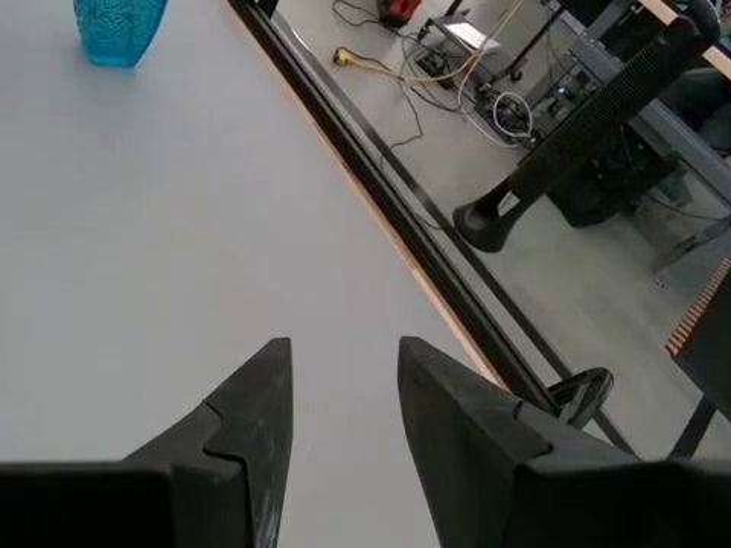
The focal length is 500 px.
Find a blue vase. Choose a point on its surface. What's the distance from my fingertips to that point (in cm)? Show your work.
Where the fingertips would meet: at (347, 361), depth ≈ 10.9 cm
Blue vase: at (118, 23), depth ≈ 43.2 cm
Forward = object depth - fingertip depth = 43.2 - 10.9 = 32.3 cm
Right of the fingertips ≈ -17.1 cm
Down from the fingertips ≈ -24.2 cm
Distance = √(forward² + right² + down²) = √(32.3² + (-17.1)² + (-24.2)²) = 43.8 cm
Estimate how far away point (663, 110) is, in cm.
231.2
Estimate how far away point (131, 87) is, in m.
0.467
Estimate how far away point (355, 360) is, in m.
0.397
